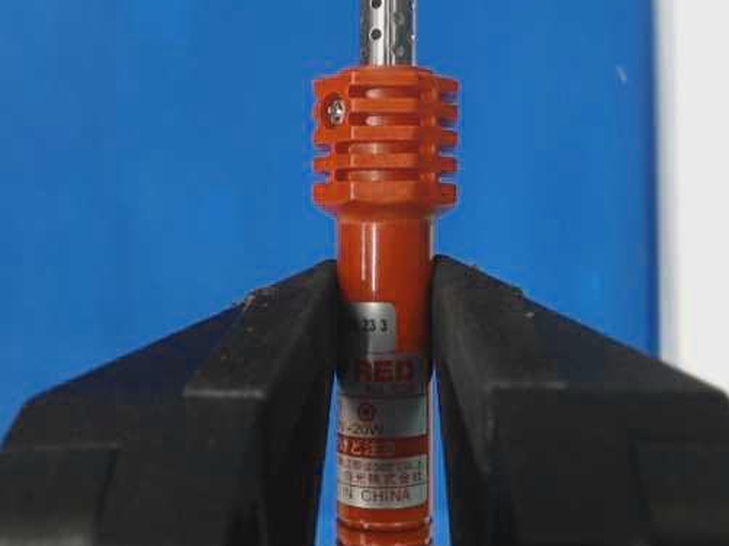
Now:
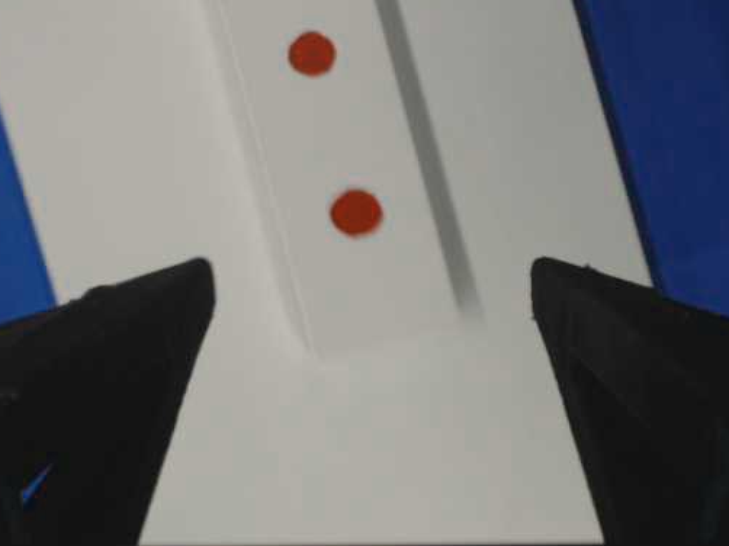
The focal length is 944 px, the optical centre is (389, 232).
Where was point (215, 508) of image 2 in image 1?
out of view
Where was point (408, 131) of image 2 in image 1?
out of view
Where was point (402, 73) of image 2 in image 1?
out of view
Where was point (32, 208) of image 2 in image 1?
[662, 235]
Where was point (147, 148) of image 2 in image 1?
out of view
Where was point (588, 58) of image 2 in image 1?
out of view
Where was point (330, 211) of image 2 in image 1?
out of view
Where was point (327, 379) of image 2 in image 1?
out of view
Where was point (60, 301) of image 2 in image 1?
[662, 331]
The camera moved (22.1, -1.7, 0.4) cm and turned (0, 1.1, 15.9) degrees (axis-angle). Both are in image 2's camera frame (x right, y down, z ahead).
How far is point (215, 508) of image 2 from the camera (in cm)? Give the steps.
Match in image 1: out of view, so can't triangulate
Estimated depth ≈ 35.1 cm
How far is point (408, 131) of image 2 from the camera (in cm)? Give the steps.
Match in image 1: out of view, so can't triangulate
Estimated depth ≈ 36.3 cm
